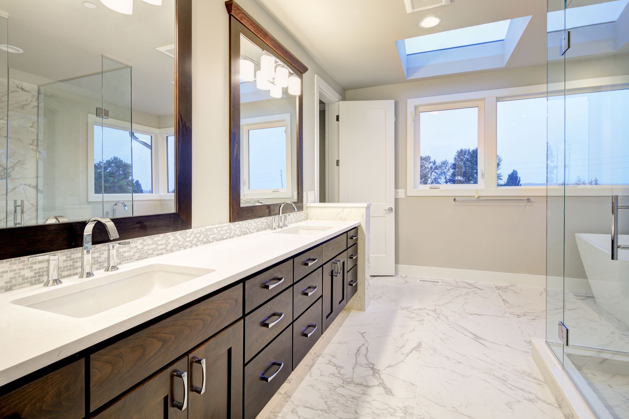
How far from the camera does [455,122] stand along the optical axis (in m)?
3.75

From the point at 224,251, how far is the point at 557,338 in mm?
1897

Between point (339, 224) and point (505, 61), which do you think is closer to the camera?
point (339, 224)

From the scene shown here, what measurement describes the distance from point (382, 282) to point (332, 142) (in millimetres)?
1796

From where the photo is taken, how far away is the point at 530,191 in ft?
11.2

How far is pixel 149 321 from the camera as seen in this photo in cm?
76

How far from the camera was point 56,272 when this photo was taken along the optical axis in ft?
3.08

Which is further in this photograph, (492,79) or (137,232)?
(492,79)

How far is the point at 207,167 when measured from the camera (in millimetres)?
1702

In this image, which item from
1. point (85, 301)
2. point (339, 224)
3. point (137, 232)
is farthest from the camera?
point (339, 224)

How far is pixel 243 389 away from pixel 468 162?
351 cm

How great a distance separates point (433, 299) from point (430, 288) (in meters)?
0.37

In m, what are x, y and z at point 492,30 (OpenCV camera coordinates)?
(1.85, -1.87, 3.24)

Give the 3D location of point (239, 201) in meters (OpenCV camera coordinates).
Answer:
(-0.47, -0.05, 1.97)

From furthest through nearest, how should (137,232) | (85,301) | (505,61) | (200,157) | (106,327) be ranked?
(505,61) > (200,157) > (137,232) > (85,301) > (106,327)

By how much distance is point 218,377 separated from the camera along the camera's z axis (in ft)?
3.22

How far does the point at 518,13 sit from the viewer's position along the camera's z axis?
7.69 feet

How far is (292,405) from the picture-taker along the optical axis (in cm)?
155

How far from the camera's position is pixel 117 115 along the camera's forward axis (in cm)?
120

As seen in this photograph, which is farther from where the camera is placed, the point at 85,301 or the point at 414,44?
the point at 414,44

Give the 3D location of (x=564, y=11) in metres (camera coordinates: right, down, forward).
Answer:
(1.32, -1.04, 1.64)

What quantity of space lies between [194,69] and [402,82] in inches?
116

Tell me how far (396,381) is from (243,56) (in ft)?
7.09
